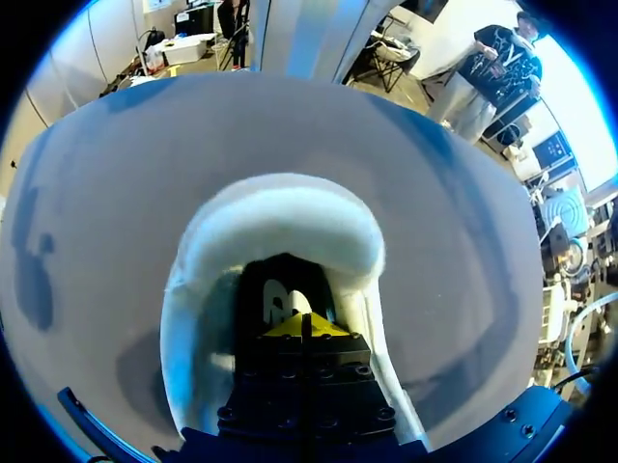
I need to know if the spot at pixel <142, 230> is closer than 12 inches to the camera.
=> yes
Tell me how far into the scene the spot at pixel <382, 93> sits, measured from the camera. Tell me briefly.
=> About 59.6 inches from the camera.
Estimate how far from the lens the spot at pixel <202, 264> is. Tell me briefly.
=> I'd estimate 2.7 inches.
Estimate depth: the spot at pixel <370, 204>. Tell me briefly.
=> Roughly 7.2 inches.
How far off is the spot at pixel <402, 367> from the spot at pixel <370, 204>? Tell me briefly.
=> Around 6.2 inches.
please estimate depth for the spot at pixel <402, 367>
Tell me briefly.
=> Roughly 5.8 inches from the viewpoint.
